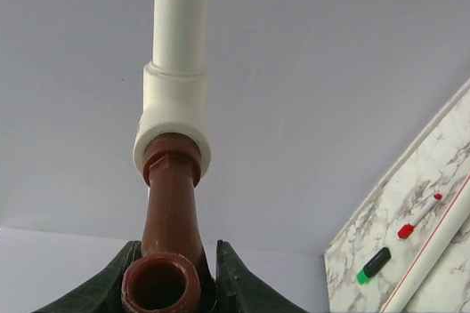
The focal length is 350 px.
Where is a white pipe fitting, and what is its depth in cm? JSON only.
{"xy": [174, 75], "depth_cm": 17.4}
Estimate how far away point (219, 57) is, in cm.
49.9
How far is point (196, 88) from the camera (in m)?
0.178
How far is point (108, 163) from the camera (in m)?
0.698
